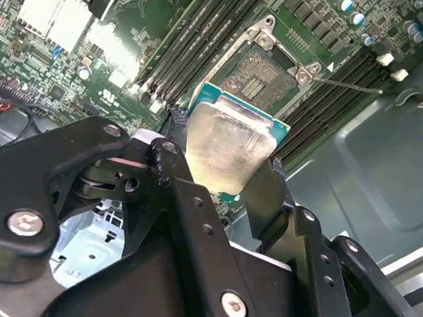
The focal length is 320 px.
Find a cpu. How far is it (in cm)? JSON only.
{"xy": [226, 144], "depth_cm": 14.4}
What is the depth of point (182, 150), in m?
0.124
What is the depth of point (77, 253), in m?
0.285
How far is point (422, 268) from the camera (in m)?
0.181
